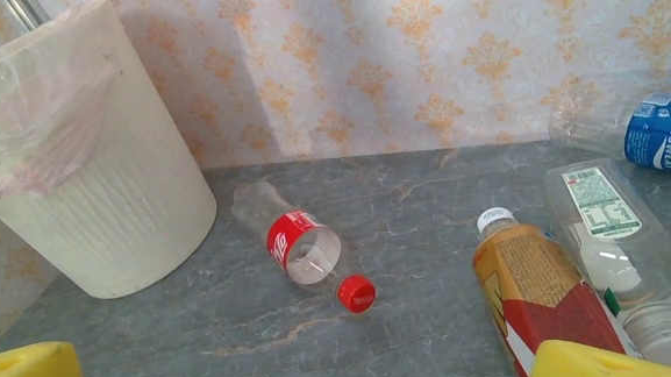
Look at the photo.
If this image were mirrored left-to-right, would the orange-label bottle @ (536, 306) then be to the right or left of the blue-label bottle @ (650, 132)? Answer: right
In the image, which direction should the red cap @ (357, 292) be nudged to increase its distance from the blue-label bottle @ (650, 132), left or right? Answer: left
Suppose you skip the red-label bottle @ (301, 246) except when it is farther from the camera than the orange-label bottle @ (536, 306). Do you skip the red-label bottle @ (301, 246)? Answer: no
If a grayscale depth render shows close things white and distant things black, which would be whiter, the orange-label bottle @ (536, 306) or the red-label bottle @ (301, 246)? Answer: the orange-label bottle
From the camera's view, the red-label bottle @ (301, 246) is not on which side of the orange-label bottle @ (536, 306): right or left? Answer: right
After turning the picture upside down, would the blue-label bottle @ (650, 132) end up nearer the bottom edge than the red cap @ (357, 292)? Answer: yes
